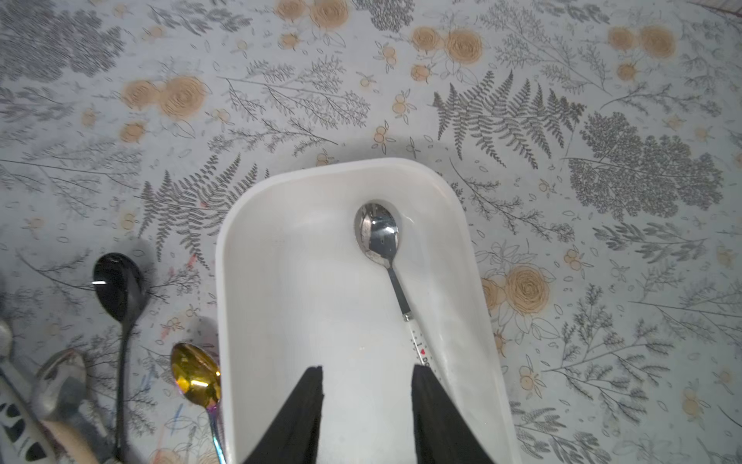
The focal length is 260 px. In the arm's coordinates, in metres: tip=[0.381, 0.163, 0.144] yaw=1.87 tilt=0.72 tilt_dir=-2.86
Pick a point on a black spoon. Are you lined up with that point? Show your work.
Black spoon: at (117, 274)
Where the gripper would land if lowered straight down: (366, 339)
Error right in the picture ≈ -0.190 m
Error up in the picture ≈ 0.044 m
Picture right, in the arm's axes = (cos(yaw), sin(yaw)) = (cos(1.87), sin(1.87)) = (-0.295, 0.956)
Picture up, in the arm's axes = (-sin(yaw), cos(yaw)) = (-0.956, -0.295)
Move = error right × picture right + error up × picture up = -0.190 × (-0.295, 0.956) + 0.044 × (-0.956, -0.295) = (0.014, -0.195) m
Target = tip + move = (0.381, 0.163) + (0.014, -0.195) = (0.395, -0.032) m
Length of the move = √(0.014² + (-0.195)²) = 0.196 m
Lined up (within 0.02 m)? 0.196 ≥ 0.02, so no
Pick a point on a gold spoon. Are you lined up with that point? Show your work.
Gold spoon: at (197, 374)
Where the gripper would land if lowered straight down: (366, 339)
Error right in the picture ≈ -0.125 m
Error up in the picture ≈ -0.022 m
Picture right, in the arm's axes = (cos(yaw), sin(yaw)) = (cos(1.87), sin(1.87)) = (-0.295, 0.956)
Picture up, in the arm's axes = (-sin(yaw), cos(yaw)) = (-0.956, -0.295)
Move = error right × picture right + error up × picture up = -0.125 × (-0.295, 0.956) + (-0.022) × (-0.956, -0.295) = (0.058, -0.113) m
Target = tip + move = (0.381, 0.163) + (0.058, -0.113) = (0.439, 0.050) m
Length of the move = √(0.058² + (-0.113)²) = 0.127 m
Lined up (within 0.02 m)? 0.127 ≥ 0.02, so no
